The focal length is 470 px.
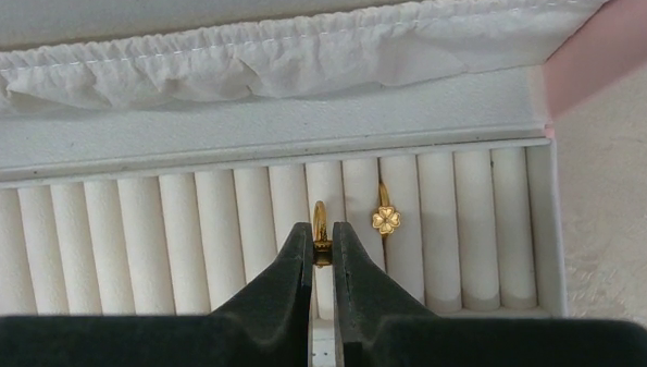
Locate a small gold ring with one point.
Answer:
(321,218)

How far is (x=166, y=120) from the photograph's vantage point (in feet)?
0.522

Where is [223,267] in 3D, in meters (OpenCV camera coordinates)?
(-0.037, 0.031, 0.173)

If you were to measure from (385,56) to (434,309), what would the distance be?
0.312ft

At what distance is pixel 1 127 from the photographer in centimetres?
16.1

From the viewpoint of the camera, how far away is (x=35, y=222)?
6.91 inches

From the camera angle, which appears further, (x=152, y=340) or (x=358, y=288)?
(x=358, y=288)

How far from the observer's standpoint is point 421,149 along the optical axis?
160 millimetres

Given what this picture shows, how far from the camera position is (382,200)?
16.9cm

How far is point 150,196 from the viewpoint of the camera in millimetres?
173

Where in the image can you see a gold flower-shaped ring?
[386,220]

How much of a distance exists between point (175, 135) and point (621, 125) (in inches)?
8.27

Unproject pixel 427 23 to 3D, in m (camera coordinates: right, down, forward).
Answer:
(0.025, -0.038, 0.111)

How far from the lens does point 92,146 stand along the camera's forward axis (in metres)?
0.161

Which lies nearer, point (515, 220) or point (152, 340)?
point (152, 340)

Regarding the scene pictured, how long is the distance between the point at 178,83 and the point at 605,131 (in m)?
0.207

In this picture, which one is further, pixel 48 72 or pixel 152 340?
pixel 48 72

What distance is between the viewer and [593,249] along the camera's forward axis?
0.235 metres

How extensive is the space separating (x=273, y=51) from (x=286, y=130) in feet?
0.149
